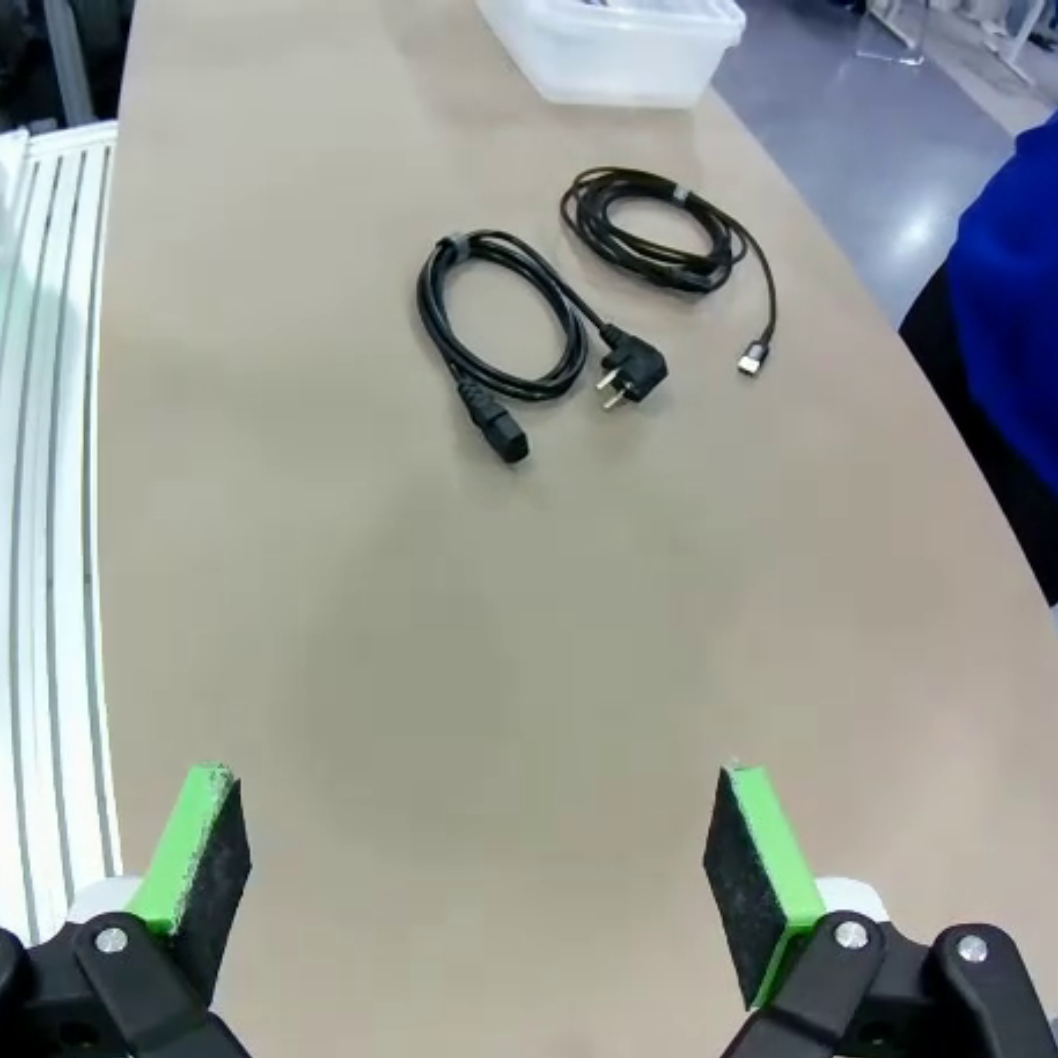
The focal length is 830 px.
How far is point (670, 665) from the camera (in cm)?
43.6
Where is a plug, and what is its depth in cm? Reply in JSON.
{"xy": [635, 364], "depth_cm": 49.5}
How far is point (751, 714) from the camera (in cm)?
42.7
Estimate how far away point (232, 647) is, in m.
0.418
